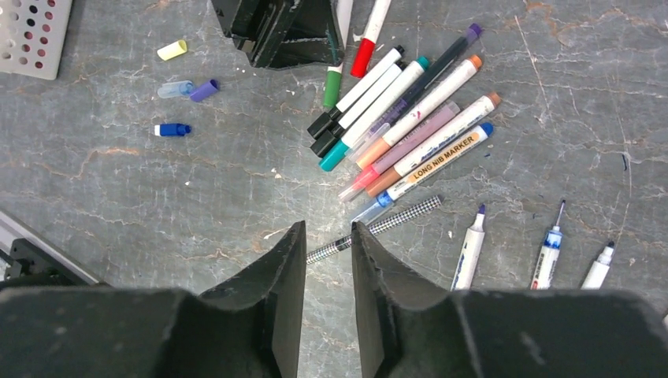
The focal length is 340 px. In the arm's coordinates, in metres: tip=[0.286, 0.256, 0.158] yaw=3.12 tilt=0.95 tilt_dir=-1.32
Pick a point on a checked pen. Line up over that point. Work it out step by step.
Checked pen: at (394, 219)
Going straight down, the gripper lands at: (390, 211)
Offset right in the picture ≈ 0.003 m
Offset up in the picture ≈ -0.007 m
Picture right, in the arm's axes = (cos(yaw), sin(yaw)) = (cos(3.12), sin(3.12)) = (-1.000, 0.022)
Picture up, in the arm's axes = (-sin(yaw), cos(yaw)) = (-0.022, -1.000)
Move = offset right * picture right + offset up * picture up = 0.003 * (-1.000, 0.022) + (-0.007) * (-0.022, -1.000) = (-0.003, 0.007) m
Target = tip + move = (0.286, 0.256) + (-0.003, 0.007) = (0.283, 0.263) m
Length of the move = sqrt((-0.003)^2 + 0.007^2) = 0.008 m
Already lined up (within 0.02 m)? 0.008 < 0.02, so yes
